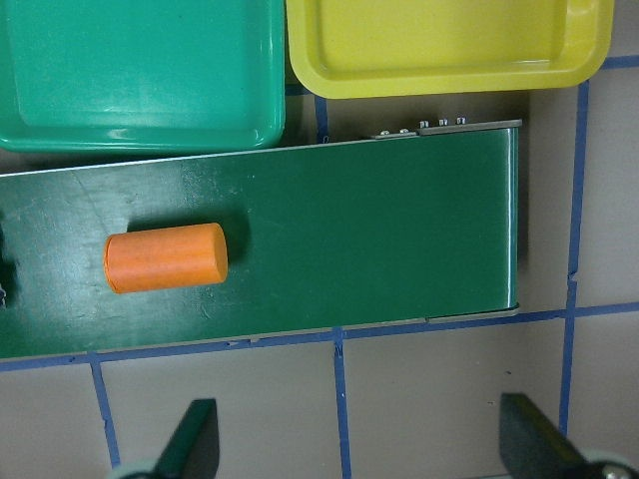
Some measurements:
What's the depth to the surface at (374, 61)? Its depth is about 15.7 in.
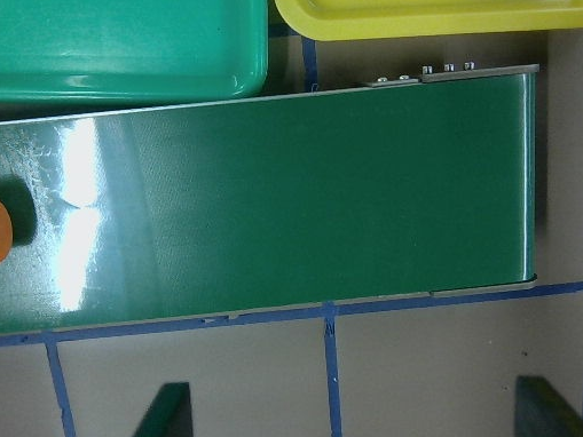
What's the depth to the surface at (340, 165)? Its depth is about 14.1 in.
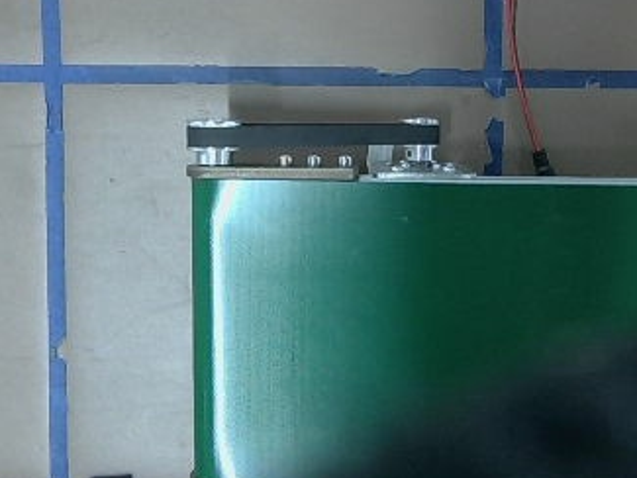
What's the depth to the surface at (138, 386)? Its depth is about 20.5 in.
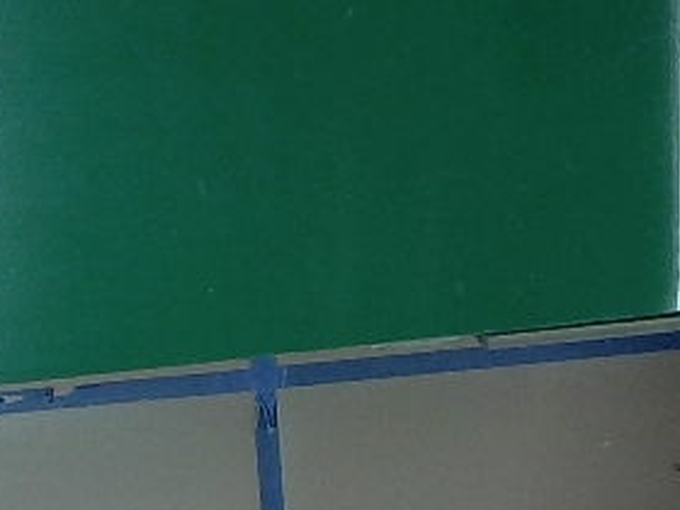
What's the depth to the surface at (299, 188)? Its depth is about 14.6 in.
